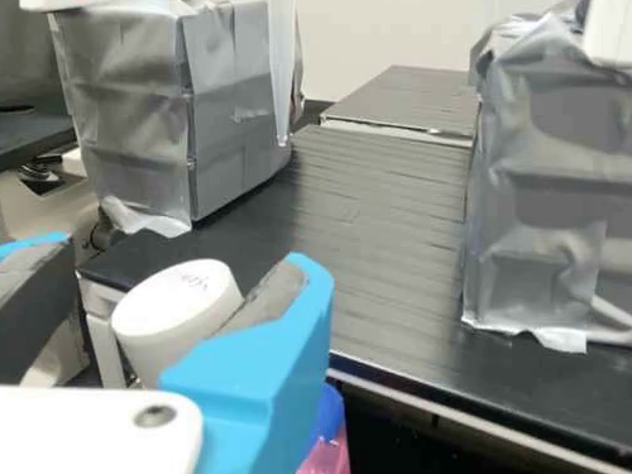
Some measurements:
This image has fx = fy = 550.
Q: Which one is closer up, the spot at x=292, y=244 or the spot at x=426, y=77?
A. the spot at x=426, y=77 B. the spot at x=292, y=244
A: B
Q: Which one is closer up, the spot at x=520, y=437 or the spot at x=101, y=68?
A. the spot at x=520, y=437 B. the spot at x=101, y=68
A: A
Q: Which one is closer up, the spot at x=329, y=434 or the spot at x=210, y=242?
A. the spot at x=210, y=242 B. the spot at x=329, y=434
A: B
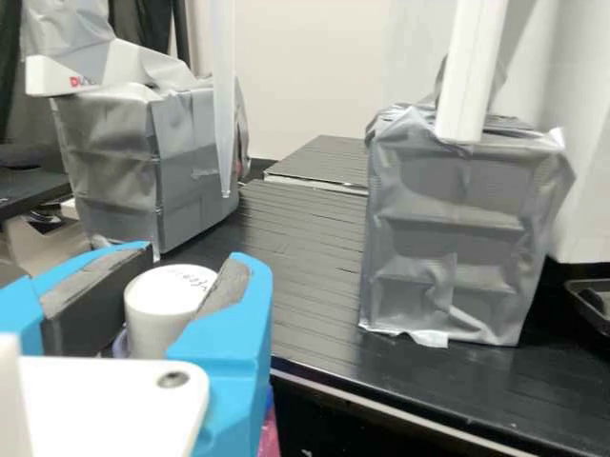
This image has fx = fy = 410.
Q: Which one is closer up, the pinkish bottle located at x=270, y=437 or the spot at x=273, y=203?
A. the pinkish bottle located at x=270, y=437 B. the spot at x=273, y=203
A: A
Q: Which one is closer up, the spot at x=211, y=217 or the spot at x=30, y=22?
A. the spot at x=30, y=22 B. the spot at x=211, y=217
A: A
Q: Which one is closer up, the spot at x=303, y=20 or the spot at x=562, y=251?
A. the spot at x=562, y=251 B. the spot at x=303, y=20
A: A
